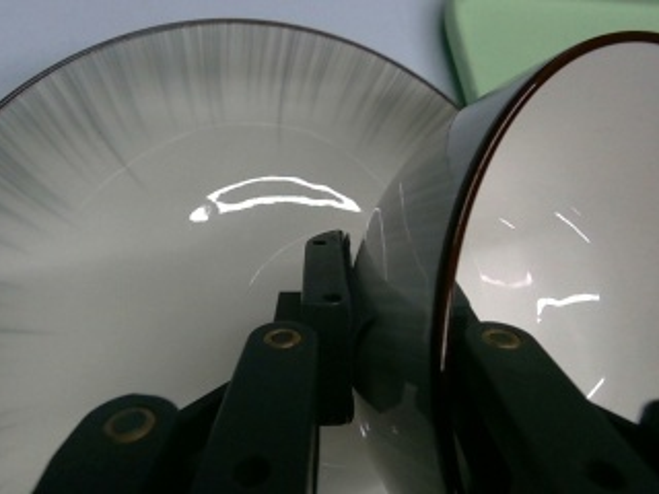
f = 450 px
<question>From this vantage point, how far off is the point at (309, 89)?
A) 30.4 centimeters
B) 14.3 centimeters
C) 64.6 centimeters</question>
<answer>B)</answer>
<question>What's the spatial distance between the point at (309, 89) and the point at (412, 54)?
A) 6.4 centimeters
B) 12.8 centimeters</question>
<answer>A)</answer>
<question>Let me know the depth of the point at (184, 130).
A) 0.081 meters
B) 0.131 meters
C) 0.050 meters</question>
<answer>B)</answer>
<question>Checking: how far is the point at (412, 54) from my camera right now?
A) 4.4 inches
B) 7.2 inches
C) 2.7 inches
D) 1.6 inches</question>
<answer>B)</answer>
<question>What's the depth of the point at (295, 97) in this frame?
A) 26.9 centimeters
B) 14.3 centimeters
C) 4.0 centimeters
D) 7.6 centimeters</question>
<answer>B)</answer>
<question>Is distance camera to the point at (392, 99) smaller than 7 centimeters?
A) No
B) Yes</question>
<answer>A)</answer>
